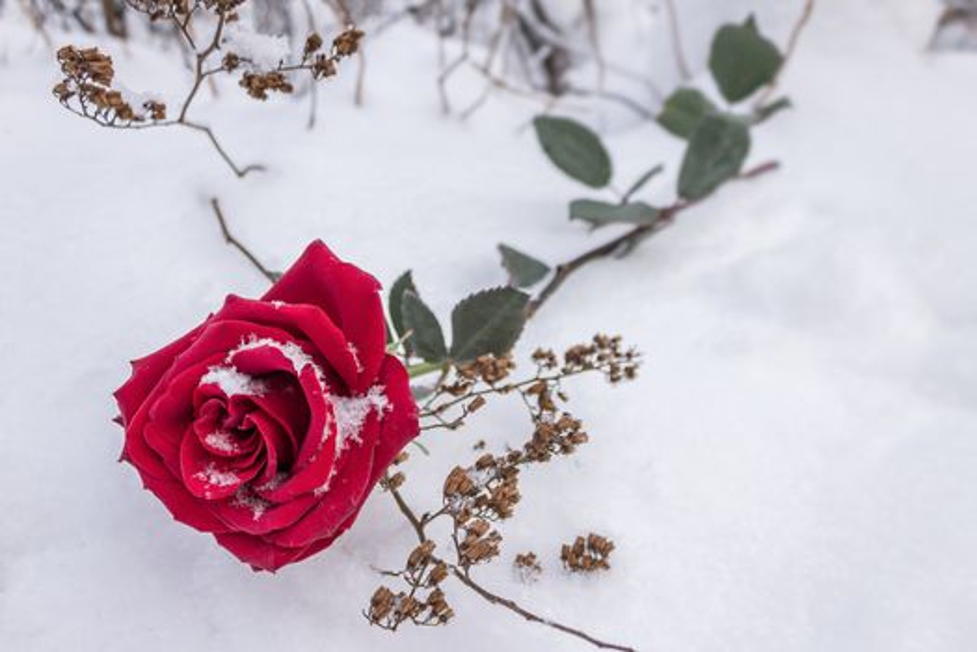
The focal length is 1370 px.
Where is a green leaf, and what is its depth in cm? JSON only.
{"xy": [611, 213], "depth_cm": 57.2}
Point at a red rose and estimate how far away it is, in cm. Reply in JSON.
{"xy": [272, 414], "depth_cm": 37.5}
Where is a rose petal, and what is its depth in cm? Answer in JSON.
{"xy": [339, 304], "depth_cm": 39.2}
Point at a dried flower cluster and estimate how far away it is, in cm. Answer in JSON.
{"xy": [99, 90], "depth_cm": 44.1}
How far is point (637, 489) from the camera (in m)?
0.477
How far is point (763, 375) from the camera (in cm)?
53.8
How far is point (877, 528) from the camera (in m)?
0.474
